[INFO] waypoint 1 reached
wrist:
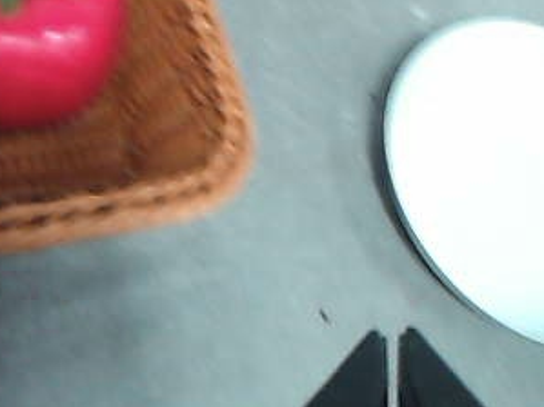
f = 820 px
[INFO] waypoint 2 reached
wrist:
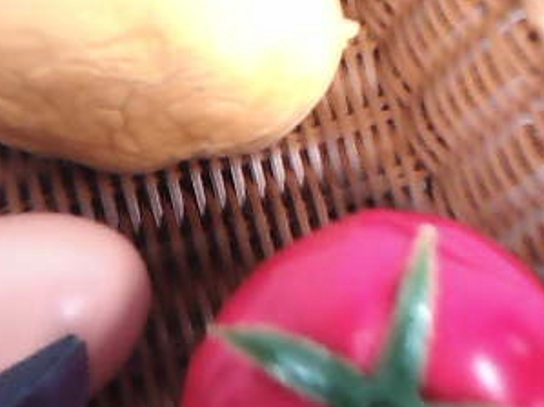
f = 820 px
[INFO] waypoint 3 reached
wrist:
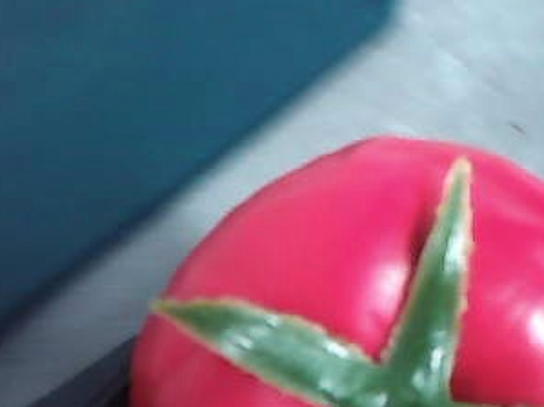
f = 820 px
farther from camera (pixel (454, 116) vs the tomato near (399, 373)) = pixel (454, 116)
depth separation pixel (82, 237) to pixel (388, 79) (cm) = 5.7
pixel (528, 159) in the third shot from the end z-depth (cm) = 43.2
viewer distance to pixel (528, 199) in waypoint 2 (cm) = 19.1
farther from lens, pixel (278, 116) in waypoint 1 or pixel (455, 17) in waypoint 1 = pixel (455, 17) in waypoint 1
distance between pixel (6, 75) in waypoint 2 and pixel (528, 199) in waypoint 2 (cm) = 11.8
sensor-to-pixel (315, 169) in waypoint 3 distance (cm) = 12.0
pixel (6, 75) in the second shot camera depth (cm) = 17.8
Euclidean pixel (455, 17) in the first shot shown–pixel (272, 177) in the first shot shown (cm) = 16.2
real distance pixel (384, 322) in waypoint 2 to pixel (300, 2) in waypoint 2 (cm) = 8.2
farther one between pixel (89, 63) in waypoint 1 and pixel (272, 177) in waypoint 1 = pixel (272, 177) in waypoint 1
